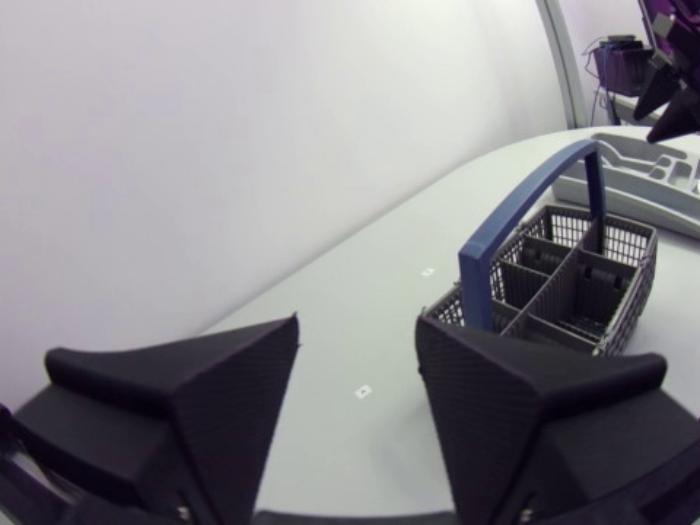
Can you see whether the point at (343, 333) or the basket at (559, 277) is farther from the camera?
the point at (343, 333)
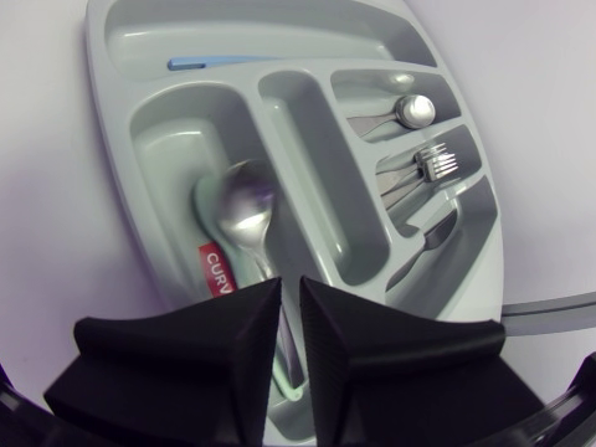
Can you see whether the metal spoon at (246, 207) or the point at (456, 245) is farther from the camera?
the point at (456, 245)
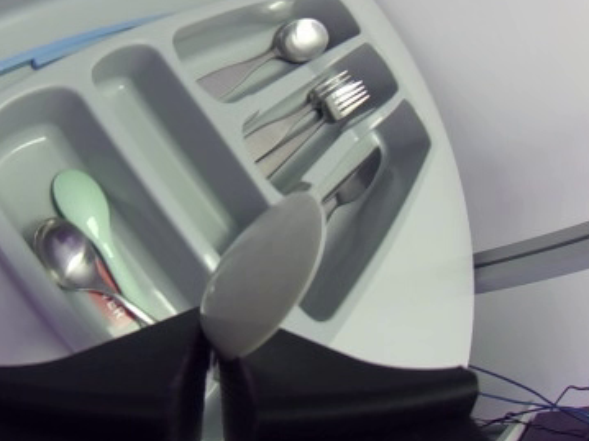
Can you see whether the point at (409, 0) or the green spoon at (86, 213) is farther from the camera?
the point at (409, 0)
